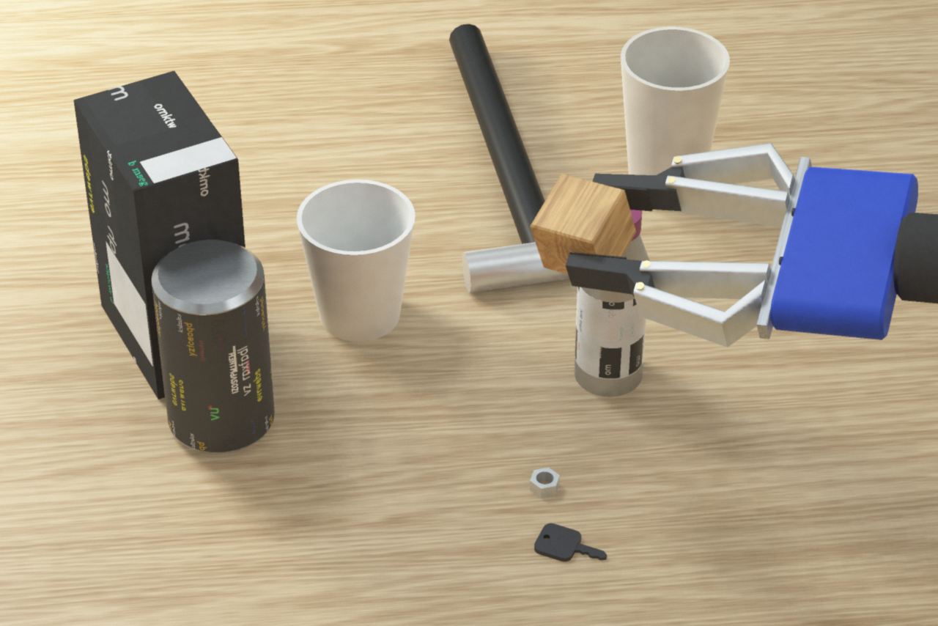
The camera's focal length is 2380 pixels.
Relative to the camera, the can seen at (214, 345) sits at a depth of one hundred thirty-nine centimetres.
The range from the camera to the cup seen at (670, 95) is one hundred fifty-five centimetres.
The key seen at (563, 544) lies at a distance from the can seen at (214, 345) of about twenty-four centimetres.
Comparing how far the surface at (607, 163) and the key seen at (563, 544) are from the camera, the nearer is the key seen at (563, 544).
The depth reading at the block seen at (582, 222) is one hundred thirty-three centimetres.
